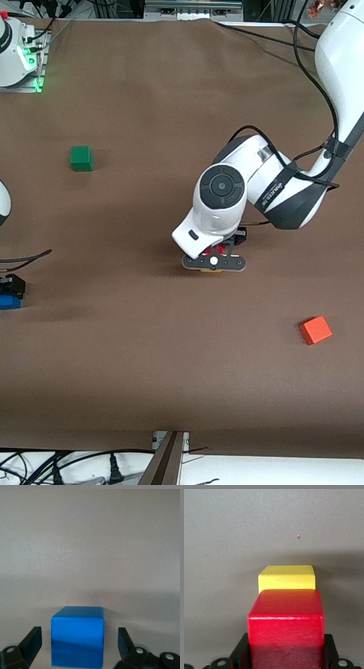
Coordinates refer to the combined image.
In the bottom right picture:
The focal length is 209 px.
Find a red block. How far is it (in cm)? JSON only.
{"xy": [286, 631], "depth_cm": 13.4}
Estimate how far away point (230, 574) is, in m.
0.23
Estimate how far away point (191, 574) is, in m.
0.23
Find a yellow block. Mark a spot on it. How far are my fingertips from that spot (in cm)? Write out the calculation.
Where the fingertips would meet: pixel (287, 644), depth: about 16.4 cm
Yellow block: pixel (287, 579), depth: about 17.7 cm
Ahead = object depth - fingertip depth = 17.7 - 16.4 = 1.3 cm
Right of the fingertips: about -0.1 cm
Down from the fingertips: about -5.1 cm
Distance = sqrt(ahead^2 + right^2 + down^2) = sqrt(1.3^2 + (-0.1)^2 + (-5.1)^2) = 5.3 cm
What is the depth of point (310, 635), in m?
0.14
